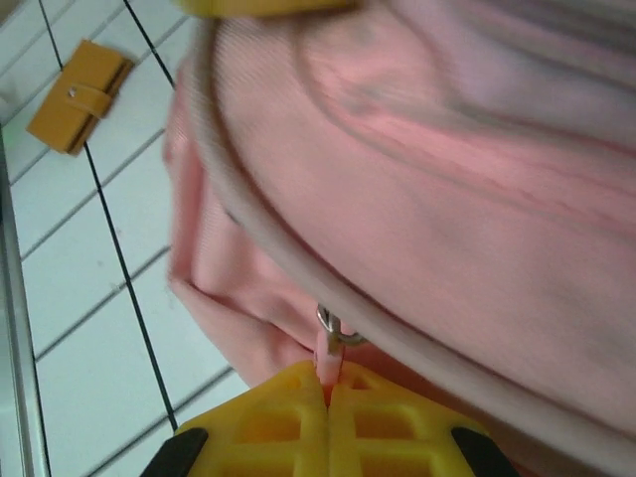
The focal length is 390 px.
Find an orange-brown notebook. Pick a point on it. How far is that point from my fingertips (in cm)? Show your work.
Where the fingertips would meet: at (326, 387), depth ≈ 9.3 cm
Orange-brown notebook: at (78, 101), depth ≈ 34.9 cm
Forward = object depth - fingertip depth = 34.9 - 9.3 = 25.6 cm
Right of the fingertips ≈ -21.7 cm
Down from the fingertips ≈ -16.1 cm
Straight-line distance = sqrt(forward^2 + right^2 + down^2) = sqrt(25.6^2 + (-21.7)^2 + (-16.1)^2) = 37.2 cm
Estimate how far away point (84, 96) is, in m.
0.35
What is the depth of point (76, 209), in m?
0.33
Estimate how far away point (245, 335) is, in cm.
11.1
